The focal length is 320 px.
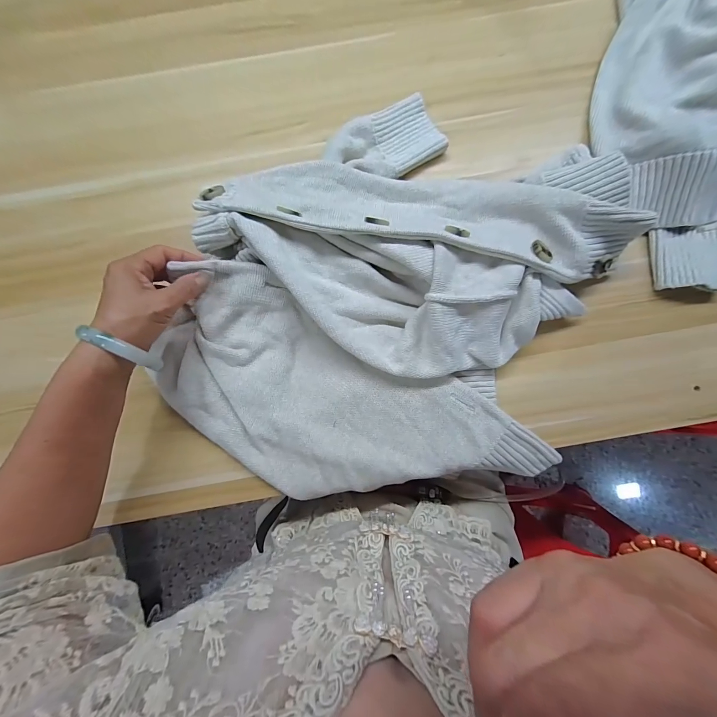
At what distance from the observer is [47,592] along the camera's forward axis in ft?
0.787

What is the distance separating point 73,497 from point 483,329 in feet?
1.368

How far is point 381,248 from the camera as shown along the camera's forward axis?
33.4 cm

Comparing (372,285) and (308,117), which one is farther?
(308,117)

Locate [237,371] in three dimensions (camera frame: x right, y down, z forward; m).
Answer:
(-0.135, 0.015, 0.363)

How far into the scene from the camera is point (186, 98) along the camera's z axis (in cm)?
43.7

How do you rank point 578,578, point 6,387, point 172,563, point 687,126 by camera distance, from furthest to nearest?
1. point 172,563
2. point 6,387
3. point 687,126
4. point 578,578

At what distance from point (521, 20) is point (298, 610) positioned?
0.691 meters

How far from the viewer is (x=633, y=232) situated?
1.108ft

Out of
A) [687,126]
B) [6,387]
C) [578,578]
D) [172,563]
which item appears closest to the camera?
[578,578]

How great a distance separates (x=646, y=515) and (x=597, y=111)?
1195 mm

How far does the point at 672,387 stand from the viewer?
37.0 centimetres

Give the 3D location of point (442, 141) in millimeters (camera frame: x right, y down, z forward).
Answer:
(101, -260, 388)

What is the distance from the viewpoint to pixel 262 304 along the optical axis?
1.166 ft

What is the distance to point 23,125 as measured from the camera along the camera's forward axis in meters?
0.440

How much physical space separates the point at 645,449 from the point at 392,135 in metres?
1.224

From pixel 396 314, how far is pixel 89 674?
34.9 cm

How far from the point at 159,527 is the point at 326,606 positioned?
3.570ft

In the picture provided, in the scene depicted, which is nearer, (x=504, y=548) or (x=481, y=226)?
(x=481, y=226)

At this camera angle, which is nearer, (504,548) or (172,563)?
(504,548)

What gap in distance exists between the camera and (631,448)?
104.2 centimetres

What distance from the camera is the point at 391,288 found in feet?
1.177

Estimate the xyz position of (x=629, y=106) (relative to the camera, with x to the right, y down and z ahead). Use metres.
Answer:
(0.314, -0.292, 0.376)
